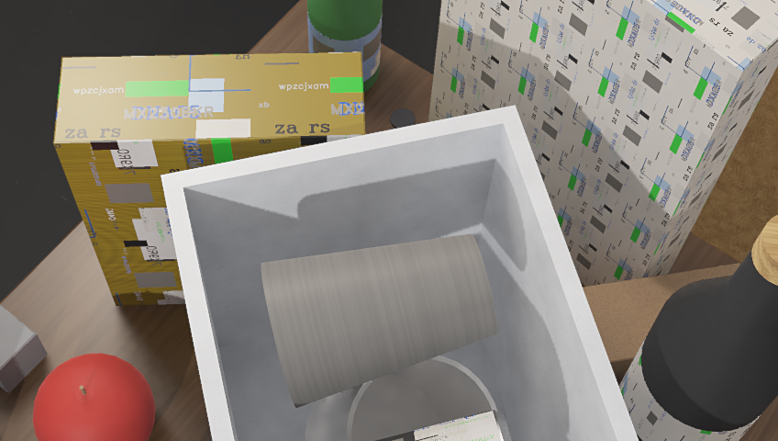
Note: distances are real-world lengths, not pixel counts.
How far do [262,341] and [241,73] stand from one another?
0.223m

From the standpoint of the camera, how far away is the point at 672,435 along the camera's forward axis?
2.256ft

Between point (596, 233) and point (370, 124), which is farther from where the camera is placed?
point (370, 124)

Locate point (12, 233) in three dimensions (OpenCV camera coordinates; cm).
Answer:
(-59.7, 2.1, 192.2)

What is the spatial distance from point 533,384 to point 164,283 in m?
0.264

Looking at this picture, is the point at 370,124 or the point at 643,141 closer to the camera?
the point at 643,141

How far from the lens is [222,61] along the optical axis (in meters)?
0.699

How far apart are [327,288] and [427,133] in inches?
4.42

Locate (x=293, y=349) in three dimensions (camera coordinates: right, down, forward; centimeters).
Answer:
(-4.8, 6.4, 60.7)

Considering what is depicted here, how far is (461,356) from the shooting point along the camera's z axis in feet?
2.760

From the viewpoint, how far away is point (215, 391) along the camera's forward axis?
1.948 feet

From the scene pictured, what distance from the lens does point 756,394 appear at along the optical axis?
63.0 centimetres

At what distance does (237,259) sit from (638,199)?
0.249m

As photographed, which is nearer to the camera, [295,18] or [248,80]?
[248,80]

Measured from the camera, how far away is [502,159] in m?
0.694

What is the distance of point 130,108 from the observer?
0.681 metres

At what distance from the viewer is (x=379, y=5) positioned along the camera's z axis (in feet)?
2.897
